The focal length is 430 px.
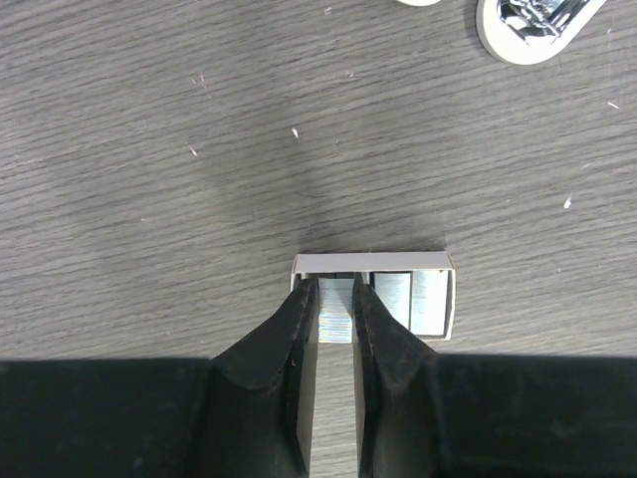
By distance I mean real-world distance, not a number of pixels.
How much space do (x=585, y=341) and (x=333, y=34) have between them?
0.148 metres

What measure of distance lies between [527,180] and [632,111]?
0.120ft

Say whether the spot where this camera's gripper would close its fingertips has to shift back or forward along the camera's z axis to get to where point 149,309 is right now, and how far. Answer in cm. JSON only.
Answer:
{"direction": "forward", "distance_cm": 2.4}

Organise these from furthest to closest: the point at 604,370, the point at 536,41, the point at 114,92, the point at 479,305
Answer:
the point at 479,305
the point at 114,92
the point at 536,41
the point at 604,370

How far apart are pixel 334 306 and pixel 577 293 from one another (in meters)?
0.092

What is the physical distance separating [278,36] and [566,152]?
0.321 ft

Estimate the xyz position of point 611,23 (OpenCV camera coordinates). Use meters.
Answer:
(0.084, -0.062, 0.118)

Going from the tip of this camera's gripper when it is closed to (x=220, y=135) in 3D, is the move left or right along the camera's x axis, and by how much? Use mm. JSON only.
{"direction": "left", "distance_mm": 36}

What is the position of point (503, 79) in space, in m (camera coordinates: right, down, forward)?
(0.056, -0.048, 0.127)

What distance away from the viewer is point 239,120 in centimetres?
13.9

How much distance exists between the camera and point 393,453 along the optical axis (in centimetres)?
5.5

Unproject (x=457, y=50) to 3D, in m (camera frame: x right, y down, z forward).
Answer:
(0.041, -0.056, 0.125)

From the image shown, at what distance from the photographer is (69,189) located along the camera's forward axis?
154 millimetres

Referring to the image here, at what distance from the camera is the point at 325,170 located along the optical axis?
0.144 metres

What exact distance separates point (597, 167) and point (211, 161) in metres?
0.128

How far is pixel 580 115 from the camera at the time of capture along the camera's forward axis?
5.09 inches

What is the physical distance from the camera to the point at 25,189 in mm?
155

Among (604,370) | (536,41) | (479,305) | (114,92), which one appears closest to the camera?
(604,370)

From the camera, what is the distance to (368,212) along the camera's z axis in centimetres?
14.9

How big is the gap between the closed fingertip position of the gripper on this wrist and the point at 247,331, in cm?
4.5

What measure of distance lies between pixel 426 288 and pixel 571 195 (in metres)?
0.058

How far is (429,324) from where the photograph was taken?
154mm

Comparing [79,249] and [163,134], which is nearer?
[163,134]

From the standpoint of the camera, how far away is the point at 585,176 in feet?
0.450

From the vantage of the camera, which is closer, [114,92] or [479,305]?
[114,92]

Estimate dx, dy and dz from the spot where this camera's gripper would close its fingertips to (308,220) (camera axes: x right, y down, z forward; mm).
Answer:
(-8, -25, 3)

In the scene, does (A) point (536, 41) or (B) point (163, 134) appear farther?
(B) point (163, 134)
